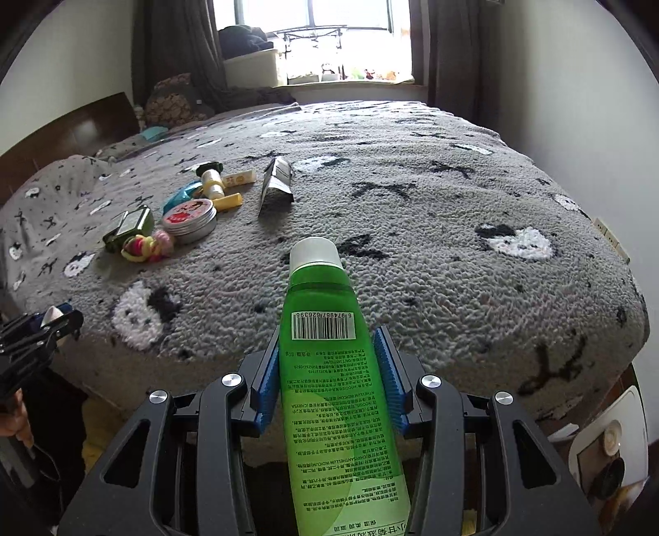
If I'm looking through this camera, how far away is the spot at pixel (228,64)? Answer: 1228 mm.
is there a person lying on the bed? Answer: No, nobody is lying on the bed.
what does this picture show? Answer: A wrist-camera view of a gripper holding a green tube upside of a grey patterned bed in a bedroom with a bright window.
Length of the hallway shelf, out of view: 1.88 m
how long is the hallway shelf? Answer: The hallway shelf is 1.88 m long.
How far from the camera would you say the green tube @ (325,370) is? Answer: 89 mm.
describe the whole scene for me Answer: A gripper holds a green tube with a white cap in front of a bed with a grey patterned fleece cover. A small cluster of items, including a round tin and a green box-like object, sits on the left part of the bed. Behind it there's a bright window with dark curtains.
